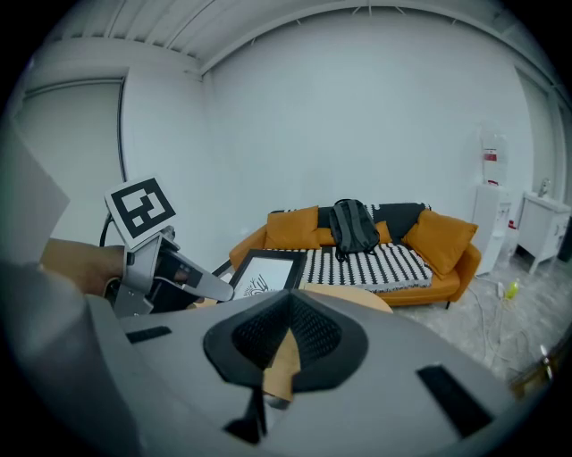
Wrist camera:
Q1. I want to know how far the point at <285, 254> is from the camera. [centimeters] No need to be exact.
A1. It's roughly 20 cm from the lens.

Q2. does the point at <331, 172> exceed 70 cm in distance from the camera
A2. yes

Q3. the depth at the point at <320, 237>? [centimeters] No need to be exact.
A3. Looks like 110 cm.

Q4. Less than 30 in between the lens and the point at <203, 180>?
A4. no

